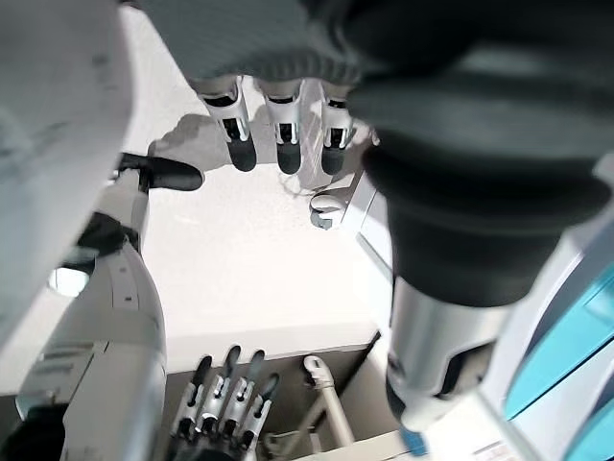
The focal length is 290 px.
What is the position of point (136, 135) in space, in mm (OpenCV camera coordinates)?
(-346, -251, 632)

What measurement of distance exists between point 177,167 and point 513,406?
0.73 meters

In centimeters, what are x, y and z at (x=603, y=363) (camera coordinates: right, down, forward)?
(30.7, 11.0, 29.7)

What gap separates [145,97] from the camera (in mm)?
601

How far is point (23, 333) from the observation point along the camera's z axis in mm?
775

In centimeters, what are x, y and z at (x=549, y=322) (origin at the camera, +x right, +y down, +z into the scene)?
(28.8, 7.8, 34.2)

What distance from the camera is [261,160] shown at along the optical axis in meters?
0.75

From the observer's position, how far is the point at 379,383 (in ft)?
4.86

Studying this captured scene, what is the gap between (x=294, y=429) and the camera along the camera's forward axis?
1.66 metres

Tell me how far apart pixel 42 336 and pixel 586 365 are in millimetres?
1108

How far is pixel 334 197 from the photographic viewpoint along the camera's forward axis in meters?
0.82

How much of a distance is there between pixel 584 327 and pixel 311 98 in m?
0.65

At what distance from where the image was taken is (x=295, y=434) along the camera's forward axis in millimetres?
1633

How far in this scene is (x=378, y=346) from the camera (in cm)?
148.8

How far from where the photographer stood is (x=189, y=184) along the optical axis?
0.69 m
